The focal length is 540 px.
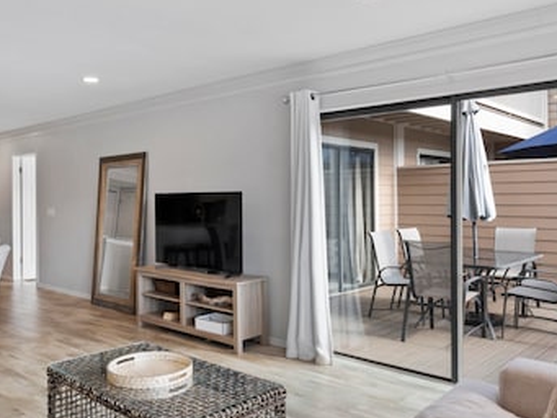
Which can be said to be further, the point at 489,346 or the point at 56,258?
the point at 56,258

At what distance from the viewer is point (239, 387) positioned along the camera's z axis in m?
2.36

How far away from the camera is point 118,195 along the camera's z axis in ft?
20.4

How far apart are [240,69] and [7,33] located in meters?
1.90

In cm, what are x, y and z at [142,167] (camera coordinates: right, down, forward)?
(-153, -46, 590)

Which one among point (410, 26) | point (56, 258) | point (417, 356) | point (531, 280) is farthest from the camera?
point (56, 258)

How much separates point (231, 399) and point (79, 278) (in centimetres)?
523

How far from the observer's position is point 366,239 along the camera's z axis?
4.51 metres

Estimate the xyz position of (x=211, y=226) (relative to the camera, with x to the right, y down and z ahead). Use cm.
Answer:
(-63, 16, 493)

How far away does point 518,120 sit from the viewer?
588cm

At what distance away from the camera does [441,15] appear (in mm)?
3409

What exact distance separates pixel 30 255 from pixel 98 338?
4156mm

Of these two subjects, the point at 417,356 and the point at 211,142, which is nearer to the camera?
the point at 417,356

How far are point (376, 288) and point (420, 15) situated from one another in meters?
2.19

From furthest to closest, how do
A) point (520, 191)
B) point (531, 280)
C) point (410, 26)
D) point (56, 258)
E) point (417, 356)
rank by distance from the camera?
1. point (56, 258)
2. point (520, 191)
3. point (531, 280)
4. point (417, 356)
5. point (410, 26)

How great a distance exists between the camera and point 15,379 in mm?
3677

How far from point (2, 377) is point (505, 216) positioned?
5.23 metres

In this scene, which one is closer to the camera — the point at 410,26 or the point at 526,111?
the point at 410,26

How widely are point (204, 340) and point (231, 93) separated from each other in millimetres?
2297

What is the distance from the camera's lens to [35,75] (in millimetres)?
4584

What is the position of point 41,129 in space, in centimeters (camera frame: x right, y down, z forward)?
(-334, -111, 732)

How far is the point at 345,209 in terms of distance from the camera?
4.56 metres

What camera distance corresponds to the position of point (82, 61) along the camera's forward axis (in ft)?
13.7
